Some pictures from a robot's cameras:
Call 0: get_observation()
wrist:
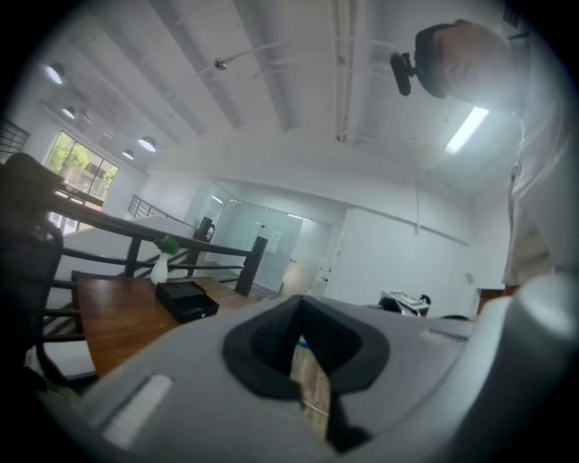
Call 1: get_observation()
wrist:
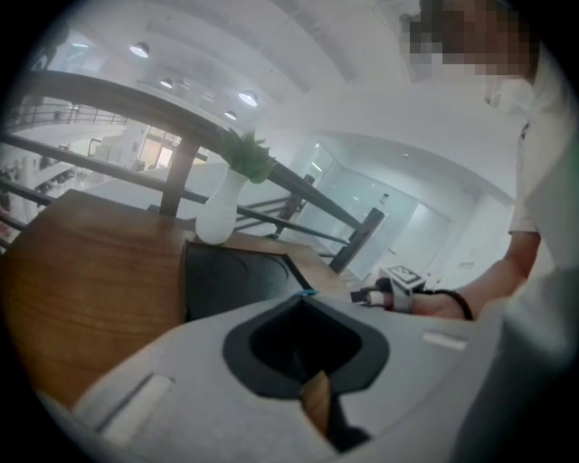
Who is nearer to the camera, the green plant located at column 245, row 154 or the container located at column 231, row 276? The container.
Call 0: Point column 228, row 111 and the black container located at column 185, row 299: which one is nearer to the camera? The black container located at column 185, row 299.
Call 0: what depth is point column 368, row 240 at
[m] 1.89m.
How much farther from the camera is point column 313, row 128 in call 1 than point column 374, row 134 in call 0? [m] 0.49m.
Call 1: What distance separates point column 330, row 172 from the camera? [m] 4.07m.
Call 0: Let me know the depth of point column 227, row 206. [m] 4.49m.
